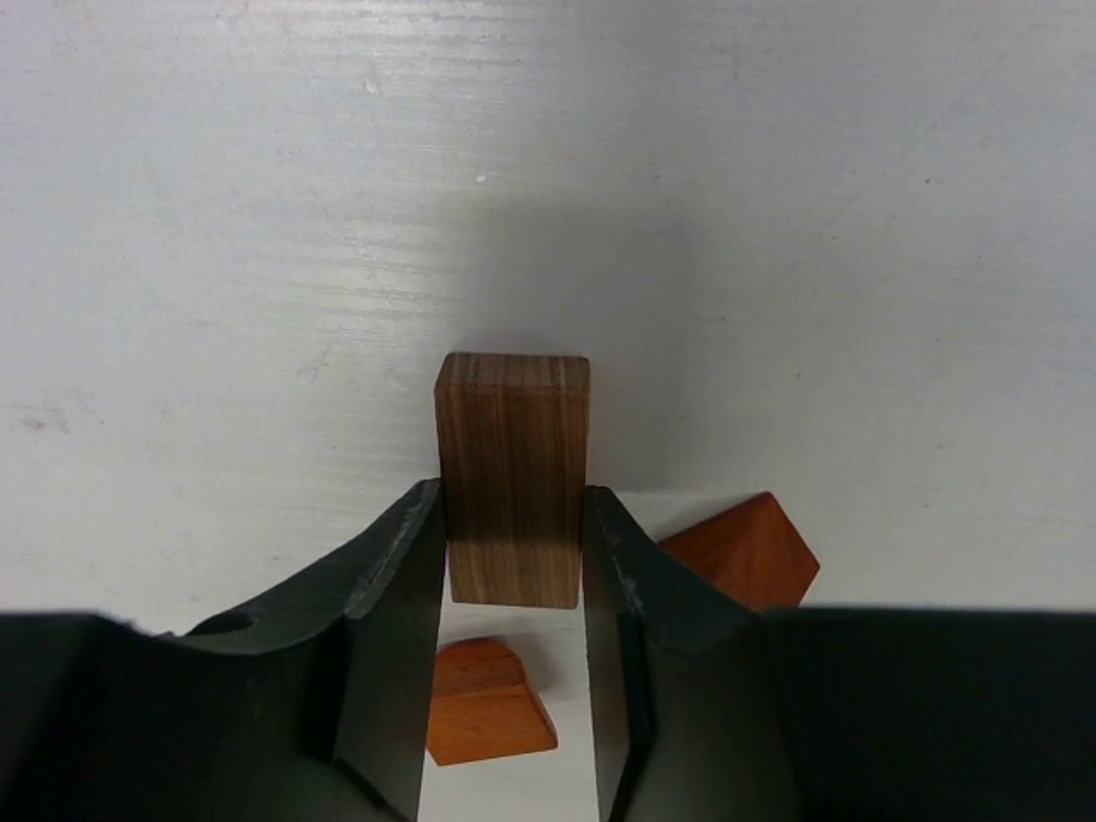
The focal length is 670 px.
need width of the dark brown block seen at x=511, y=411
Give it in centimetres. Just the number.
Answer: 2.9
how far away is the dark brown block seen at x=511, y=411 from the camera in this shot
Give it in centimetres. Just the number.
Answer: 12.9
